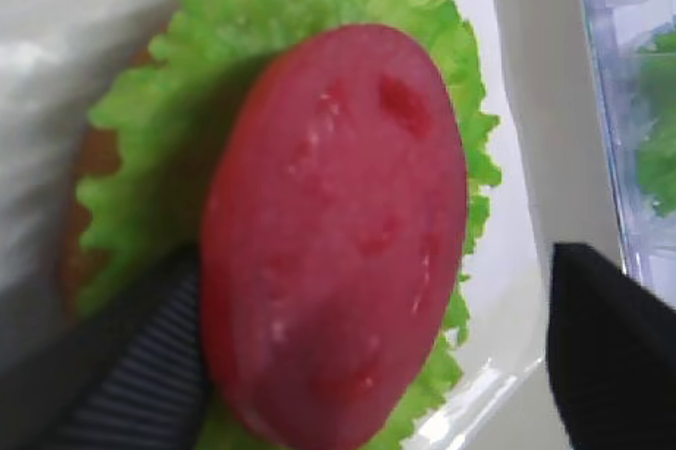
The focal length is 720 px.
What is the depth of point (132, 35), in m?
0.141
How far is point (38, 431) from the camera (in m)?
0.065
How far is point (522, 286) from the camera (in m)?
0.242
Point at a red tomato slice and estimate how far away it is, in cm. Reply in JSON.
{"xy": [335, 220], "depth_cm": 13.1}
